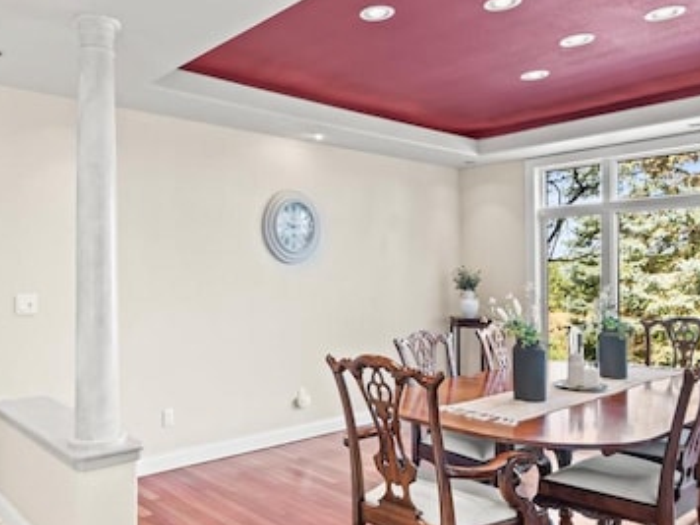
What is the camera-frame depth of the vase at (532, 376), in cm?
304.7
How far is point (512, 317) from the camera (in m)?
3.109
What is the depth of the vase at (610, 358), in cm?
368.8
